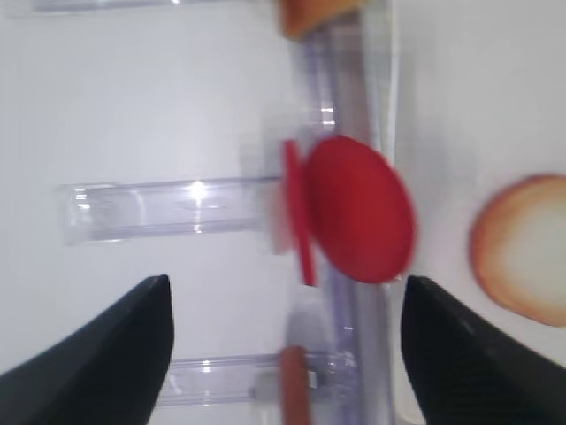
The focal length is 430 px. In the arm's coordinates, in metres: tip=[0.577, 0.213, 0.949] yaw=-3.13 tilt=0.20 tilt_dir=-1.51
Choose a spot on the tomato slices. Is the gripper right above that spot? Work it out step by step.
Tomato slices: pixel (357, 221)
Spot straight below the gripper: (286, 216)
Error right in the image ~ 0.035 m
Error up in the image ~ -0.002 m
Image right, in the arm's axes = (cos(yaw), sin(yaw)) = (cos(-3.13), sin(-3.13)) = (-1.000, -0.012)
Image up, in the arm's axes = (-sin(yaw), cos(yaw)) = (0.012, -1.000)
Move = error right * image right + error up * image up = 0.035 * (-1.000, -0.012) + (-0.002) * (0.012, -1.000) = (-0.035, 0.002) m
New position = tip + move = (0.577, 0.213) + (-0.035, 0.002) = (0.542, 0.215) m
Distance to move = sqrt((-0.035)**2 + 0.002**2) = 0.035 m
Lined up (within 0.02 m)? 0.035 >= 0.02, so no
